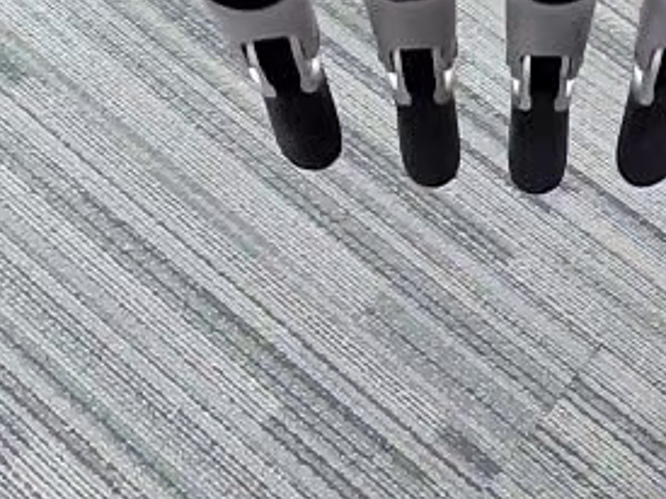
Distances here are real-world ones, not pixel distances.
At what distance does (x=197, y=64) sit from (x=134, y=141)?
0.079 metres

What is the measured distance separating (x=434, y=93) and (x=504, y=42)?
467mm

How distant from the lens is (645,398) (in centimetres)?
46.1

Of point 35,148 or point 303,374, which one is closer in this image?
point 303,374

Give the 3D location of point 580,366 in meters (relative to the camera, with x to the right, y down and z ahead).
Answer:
(0.167, 0.080, 0.478)

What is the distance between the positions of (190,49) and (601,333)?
1.269 feet

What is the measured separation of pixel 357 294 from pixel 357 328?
0.025 metres

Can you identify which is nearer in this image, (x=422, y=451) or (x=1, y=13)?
(x=422, y=451)

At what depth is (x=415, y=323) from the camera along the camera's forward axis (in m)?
0.511

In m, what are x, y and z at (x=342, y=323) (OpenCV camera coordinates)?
(0.008, 0.051, 0.520)

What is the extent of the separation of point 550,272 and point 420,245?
9.7cm

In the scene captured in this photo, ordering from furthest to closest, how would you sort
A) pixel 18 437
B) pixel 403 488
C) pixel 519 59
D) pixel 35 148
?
pixel 35 148
pixel 18 437
pixel 403 488
pixel 519 59

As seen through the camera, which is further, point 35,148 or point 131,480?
point 35,148

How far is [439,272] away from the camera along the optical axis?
52.5 cm

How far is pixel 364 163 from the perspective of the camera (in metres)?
0.571

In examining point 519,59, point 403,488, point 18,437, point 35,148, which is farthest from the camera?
point 35,148

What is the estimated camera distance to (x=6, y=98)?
0.632 meters

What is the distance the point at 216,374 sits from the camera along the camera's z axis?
0.520 meters

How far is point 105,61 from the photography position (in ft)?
2.089

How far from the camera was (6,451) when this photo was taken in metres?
0.521

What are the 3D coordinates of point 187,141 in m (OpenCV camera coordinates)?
(-0.101, -0.078, 0.598)

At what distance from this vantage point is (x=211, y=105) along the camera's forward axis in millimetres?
609

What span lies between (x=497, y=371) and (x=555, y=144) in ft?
1.114
